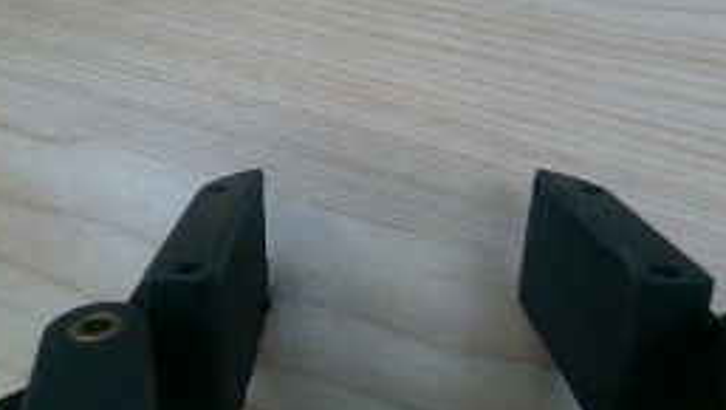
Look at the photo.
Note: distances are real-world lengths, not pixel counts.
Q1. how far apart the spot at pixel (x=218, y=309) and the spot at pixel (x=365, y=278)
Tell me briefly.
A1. About 4.6 centimetres apart.

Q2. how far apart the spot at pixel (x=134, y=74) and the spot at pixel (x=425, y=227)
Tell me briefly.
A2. About 7.3 centimetres apart.

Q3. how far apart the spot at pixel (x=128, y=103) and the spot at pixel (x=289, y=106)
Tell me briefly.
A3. About 3.5 centimetres apart.

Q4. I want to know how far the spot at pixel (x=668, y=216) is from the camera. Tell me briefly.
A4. Roughly 11.9 centimetres from the viewpoint.

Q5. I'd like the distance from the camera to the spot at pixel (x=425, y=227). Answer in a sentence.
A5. The depth is 11.7 centimetres.

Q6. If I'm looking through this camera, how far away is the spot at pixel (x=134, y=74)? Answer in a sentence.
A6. I'd say 13.3 centimetres.

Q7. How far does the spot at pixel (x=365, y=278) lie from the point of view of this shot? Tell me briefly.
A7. Somewhere near 11.2 centimetres.

